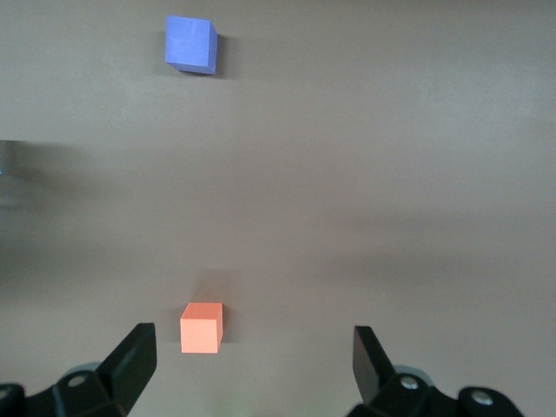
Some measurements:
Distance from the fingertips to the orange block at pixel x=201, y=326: forty-three centimetres.
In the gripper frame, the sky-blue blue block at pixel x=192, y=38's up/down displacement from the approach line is twenty-six centimetres up.
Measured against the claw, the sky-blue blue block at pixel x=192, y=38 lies left.
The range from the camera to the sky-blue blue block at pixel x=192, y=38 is forty-six centimetres.
